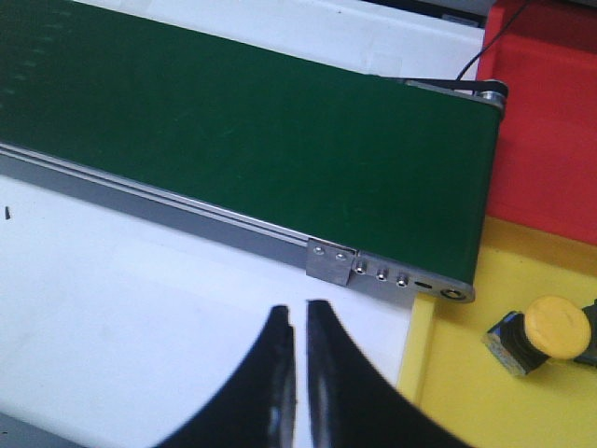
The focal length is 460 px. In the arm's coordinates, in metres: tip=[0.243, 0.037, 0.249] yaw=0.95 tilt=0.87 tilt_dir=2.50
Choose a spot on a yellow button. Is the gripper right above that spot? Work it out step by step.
Yellow button: pixel (556, 326)
Spot straight below the gripper: (299, 426)
Error right in the picture ≈ 0.155 m
Error up in the picture ≈ 0.047 m
Picture right, in the arm's axes = (cos(yaw), sin(yaw)) = (cos(0.95), sin(0.95)) = (0.582, 0.813)
Picture up, in the arm's axes = (-sin(yaw), cos(yaw)) = (-0.813, 0.582)
Move = error right × picture right + error up × picture up = 0.155 × (0.582, 0.813) + 0.047 × (-0.813, 0.582) = (0.052, 0.153) m
New position = tip + move = (0.243, 0.037) + (0.052, 0.153) = (0.295, 0.190) m
Distance to move = √(0.052² + 0.153²) = 0.162 m
Lined up (within 0.02 m)? 0.162 ≥ 0.02, so no
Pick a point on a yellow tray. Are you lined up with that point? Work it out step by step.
Yellow tray: pixel (452, 378)
Spot straight below the gripper: (299, 426)
Error right in the picture ≈ 0.111 m
Error up in the picture ≈ 0.030 m
Picture right, in the arm's axes = (cos(yaw), sin(yaw)) = (cos(0.95), sin(0.95)) = (0.582, 0.813)
Picture up, in the arm's axes = (-sin(yaw), cos(yaw)) = (-0.813, 0.582)
Move = error right × picture right + error up × picture up = 0.111 × (0.582, 0.813) + 0.030 × (-0.813, 0.582) = (0.040, 0.108) m
New position = tip + move = (0.243, 0.037) + (0.040, 0.108) = (0.283, 0.145) m
Distance to move = √(0.040² + 0.108²) = 0.115 m
Lined up (within 0.02 m)? 0.115 ≥ 0.02, so no
